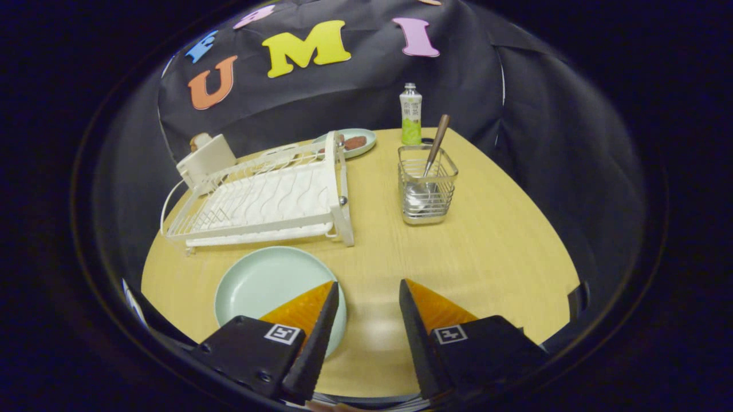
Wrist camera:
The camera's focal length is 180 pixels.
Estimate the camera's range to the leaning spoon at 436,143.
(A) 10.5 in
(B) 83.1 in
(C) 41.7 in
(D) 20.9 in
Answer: (A) 10.5 in
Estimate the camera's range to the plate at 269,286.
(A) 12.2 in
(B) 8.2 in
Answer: (B) 8.2 in
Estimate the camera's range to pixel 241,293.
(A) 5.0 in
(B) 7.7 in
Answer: (B) 7.7 in
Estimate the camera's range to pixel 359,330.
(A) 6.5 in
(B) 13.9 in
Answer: (A) 6.5 in
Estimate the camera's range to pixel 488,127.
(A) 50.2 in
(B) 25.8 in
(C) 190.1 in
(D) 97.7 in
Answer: (B) 25.8 in
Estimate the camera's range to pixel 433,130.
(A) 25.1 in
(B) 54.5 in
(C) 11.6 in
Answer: (A) 25.1 in
